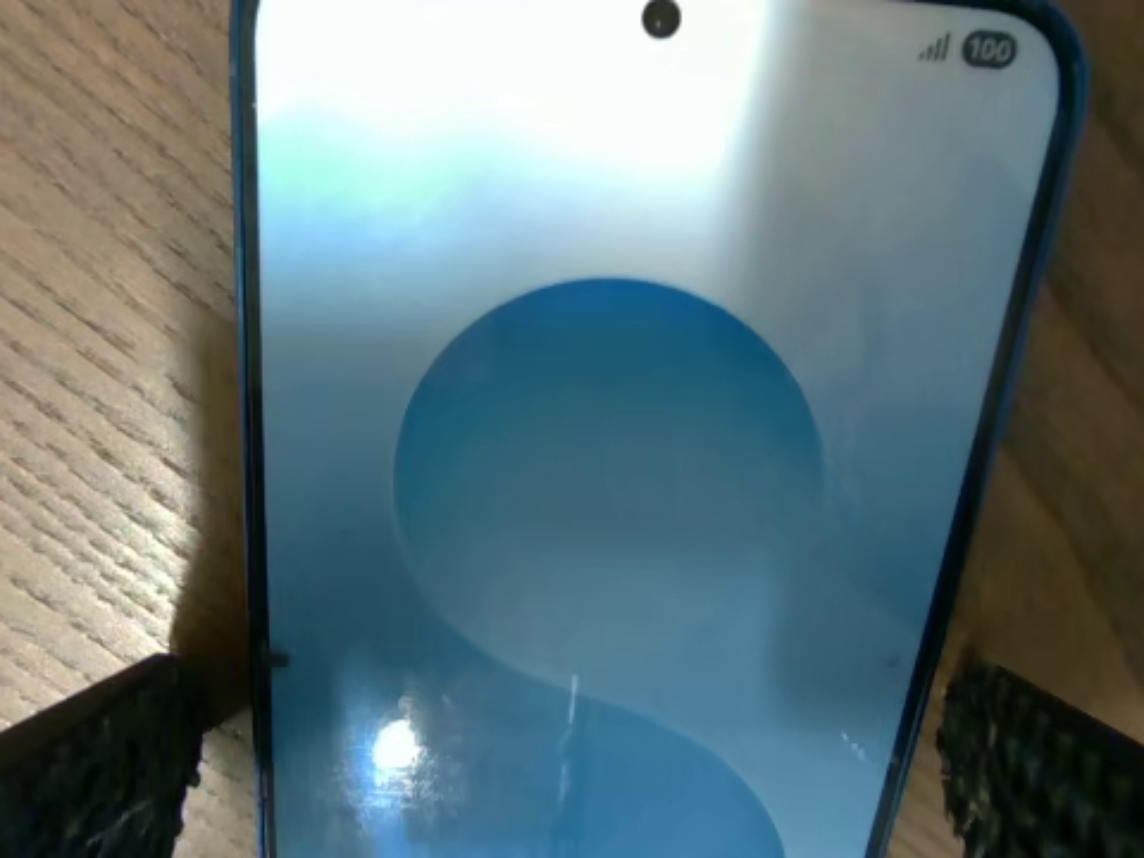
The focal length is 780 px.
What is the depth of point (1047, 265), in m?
0.081
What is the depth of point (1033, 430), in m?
0.086
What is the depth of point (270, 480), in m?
0.088
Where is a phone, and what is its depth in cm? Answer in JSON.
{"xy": [644, 229], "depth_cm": 7.8}
